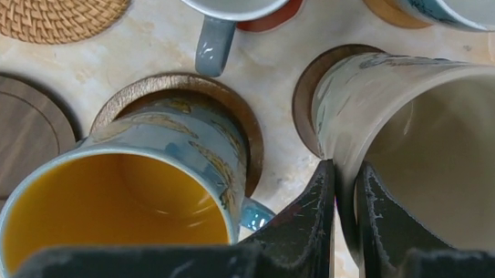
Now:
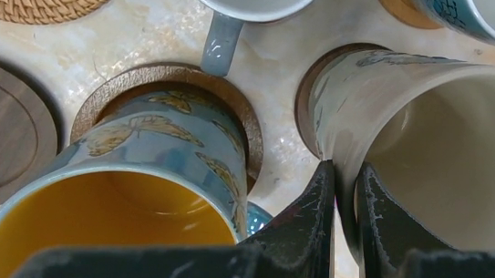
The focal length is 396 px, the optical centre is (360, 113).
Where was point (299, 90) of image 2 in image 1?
[295, 93]
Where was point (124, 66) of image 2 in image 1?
[133, 77]
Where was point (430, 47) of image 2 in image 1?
[420, 47]
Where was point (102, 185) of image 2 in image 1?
[115, 187]
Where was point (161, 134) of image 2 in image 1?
[159, 127]
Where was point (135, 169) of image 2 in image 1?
[130, 150]
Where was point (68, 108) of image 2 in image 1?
[85, 118]
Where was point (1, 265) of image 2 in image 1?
[19, 242]
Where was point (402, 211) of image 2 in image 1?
on the gripper
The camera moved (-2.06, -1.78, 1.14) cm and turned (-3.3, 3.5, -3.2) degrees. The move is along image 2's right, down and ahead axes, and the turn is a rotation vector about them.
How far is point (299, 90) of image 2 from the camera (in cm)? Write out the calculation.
Match in image 1: (295, 93)
Lens distortion: small
Corrected for the turn = (295, 93) rotated by (3.3, -3.5, 3.2) degrees = (271, 65)
Disparity in x = 271 - 299 = -28 px
Pixels from centre = 271 - 360 = -89 px
Depth = (focal length * move right - pixels from centre * move ahead) / disparity = (396 * (-2.06) - (-89) * 1.14) / (-28) = (-815.76 - (-101.46)) / (-28) = -714.3 / (-28) = 25.5 cm
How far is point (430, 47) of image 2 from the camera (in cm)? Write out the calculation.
Match in image 1: (420, 47)
Lens distortion: small
Corrected for the turn = (420, 47) rotated by (3.3, -3.5, 3.2) degrees = (400, 27)
Disparity in x = 400 - 430 = -30 px
Pixels from centre = 400 - 360 = 40 px
Depth = (focal length * move right - pixels from centre * move ahead) / disparity = (396 * (-2.06) - 40 * 1.14) / (-30) = (-815.76 - 45.6) / (-30) = -861.36 / (-30) = 28.7 cm
